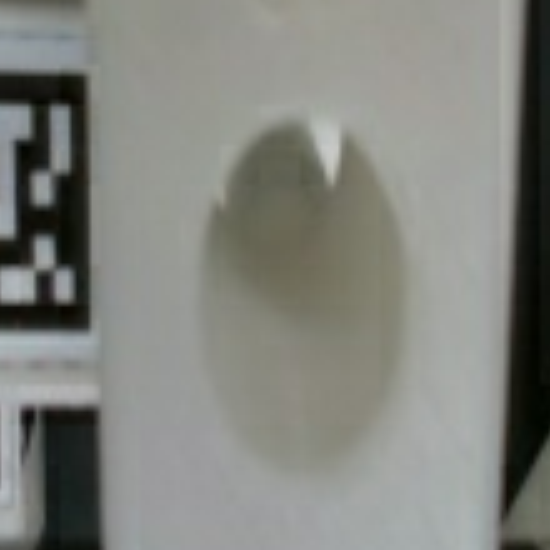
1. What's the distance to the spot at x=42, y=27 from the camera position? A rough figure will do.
~112 mm.
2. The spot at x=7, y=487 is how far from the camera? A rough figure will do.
~191 mm.
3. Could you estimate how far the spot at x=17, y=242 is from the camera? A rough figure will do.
~117 mm.
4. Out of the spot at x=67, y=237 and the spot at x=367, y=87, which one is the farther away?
The spot at x=67, y=237.
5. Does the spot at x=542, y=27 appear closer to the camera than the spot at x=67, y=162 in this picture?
No.
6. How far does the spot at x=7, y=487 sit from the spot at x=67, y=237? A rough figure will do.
~87 mm.
